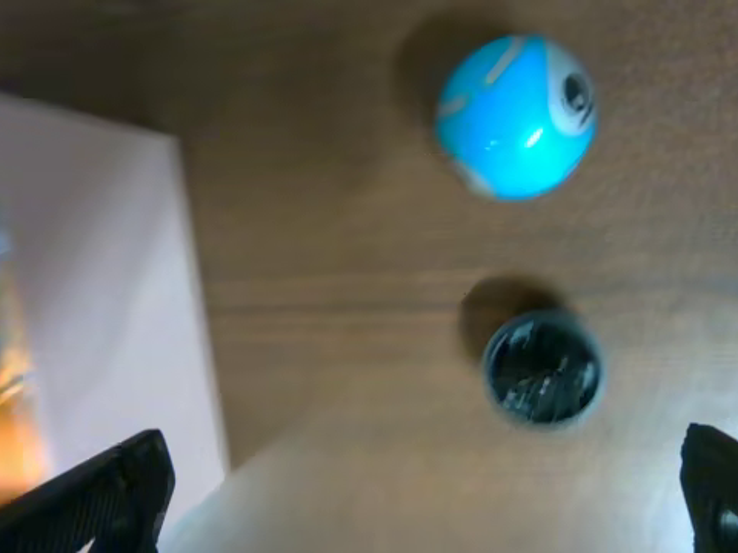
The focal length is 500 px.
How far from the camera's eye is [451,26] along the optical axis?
0.225 meters

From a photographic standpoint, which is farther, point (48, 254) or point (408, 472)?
point (408, 472)

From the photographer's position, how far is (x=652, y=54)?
202 millimetres

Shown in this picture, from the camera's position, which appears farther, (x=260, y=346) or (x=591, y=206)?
(x=260, y=346)

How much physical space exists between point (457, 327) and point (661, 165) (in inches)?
4.60

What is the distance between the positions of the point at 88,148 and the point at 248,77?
0.272 feet

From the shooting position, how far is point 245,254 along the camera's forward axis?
266 millimetres

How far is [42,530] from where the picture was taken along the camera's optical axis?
0.232ft

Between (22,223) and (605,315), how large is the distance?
234mm

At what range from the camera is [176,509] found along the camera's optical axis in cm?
24.2

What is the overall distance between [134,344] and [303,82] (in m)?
0.145

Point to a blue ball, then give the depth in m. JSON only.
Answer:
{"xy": [517, 96], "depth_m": 0.165}

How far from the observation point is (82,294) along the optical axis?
204 millimetres

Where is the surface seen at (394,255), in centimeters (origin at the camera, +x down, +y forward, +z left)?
(-1.0, 24.4, -1.3)

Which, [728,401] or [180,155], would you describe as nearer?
[728,401]

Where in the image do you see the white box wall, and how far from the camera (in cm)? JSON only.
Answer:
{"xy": [94, 277], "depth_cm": 21.0}

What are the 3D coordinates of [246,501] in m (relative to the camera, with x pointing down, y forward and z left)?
(0.125, 0.283, 0.067)

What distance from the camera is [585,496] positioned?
0.231m

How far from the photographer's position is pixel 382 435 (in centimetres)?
25.6
